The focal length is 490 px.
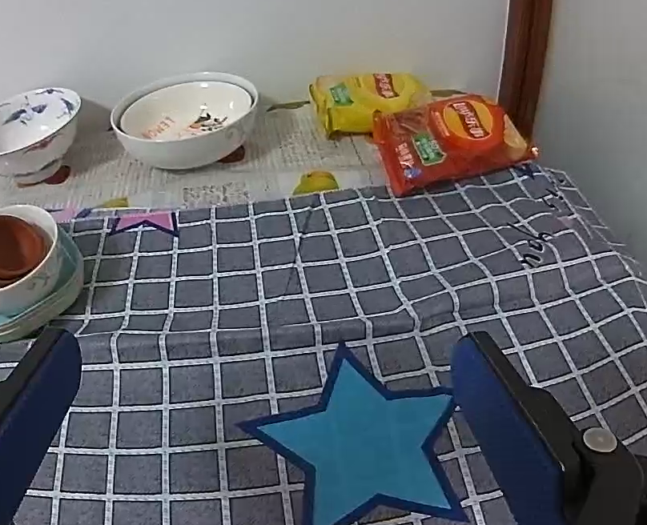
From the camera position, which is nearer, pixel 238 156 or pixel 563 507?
pixel 563 507

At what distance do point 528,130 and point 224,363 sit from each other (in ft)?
2.221

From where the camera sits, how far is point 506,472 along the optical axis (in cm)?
9.3

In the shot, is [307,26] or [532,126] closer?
[307,26]

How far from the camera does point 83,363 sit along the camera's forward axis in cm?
38.7

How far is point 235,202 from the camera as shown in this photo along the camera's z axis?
55.4 centimetres

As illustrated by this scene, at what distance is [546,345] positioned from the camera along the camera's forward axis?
0.412m

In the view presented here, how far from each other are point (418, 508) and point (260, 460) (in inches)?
4.73

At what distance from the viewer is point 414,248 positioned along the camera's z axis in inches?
19.69

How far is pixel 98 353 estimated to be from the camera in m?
0.391

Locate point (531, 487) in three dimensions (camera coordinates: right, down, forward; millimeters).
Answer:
(41, 44, 83)

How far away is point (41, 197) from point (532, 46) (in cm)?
77.9

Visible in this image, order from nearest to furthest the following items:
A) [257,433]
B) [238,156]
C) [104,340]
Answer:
[257,433] < [104,340] < [238,156]

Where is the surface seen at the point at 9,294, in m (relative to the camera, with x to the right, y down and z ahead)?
(-0.271, 0.035, 0.368)

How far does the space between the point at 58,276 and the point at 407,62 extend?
1.986 feet

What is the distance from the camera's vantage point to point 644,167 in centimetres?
55.1

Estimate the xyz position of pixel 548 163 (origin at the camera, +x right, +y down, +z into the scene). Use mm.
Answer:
(391, -157, 775)

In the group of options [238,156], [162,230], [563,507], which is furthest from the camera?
[238,156]

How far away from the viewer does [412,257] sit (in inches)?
19.36

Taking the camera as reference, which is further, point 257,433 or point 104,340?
point 104,340

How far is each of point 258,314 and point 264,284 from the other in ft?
0.120

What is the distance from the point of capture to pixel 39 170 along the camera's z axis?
563mm

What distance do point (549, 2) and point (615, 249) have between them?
16.29 inches
